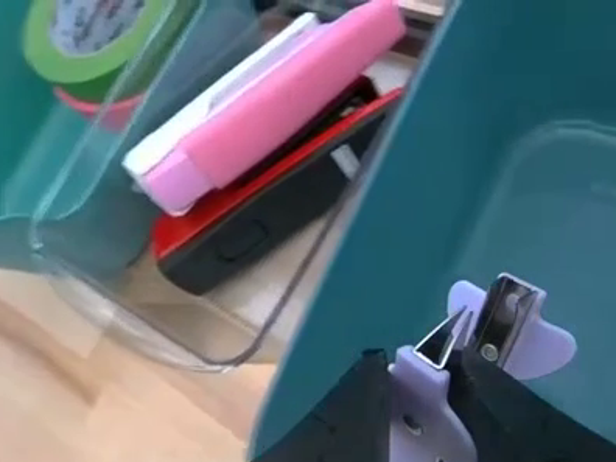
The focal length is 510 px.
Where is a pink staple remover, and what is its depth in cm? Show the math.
Pixel: (271, 108)
Endpoints: (254, 76), (295, 131)
Span in pixels = sqrt((295 - 254)^2 + (131 - 76)^2) = 69 px
Physical span: about 3.6 cm
Distance from the camera = focal length * physical span / span in pixels = 510 * 3.6 / 69 = 26.6 cm
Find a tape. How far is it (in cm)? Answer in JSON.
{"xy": [84, 33], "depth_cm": 32.9}
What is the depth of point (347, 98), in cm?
30.7
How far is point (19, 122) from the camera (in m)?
0.397
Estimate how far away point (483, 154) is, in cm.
28.2
